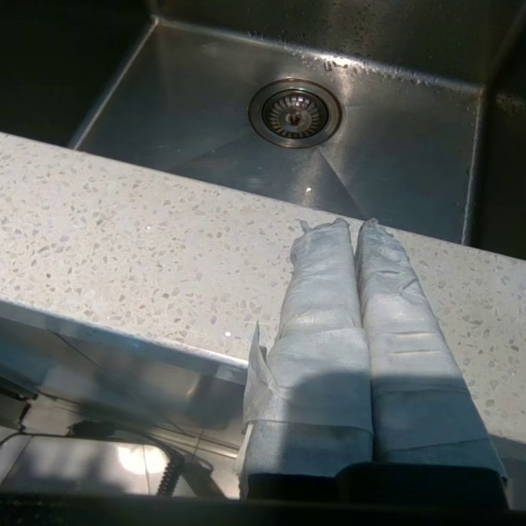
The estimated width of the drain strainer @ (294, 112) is 12.0 centimetres.
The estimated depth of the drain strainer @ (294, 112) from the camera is 61.3 centimetres.
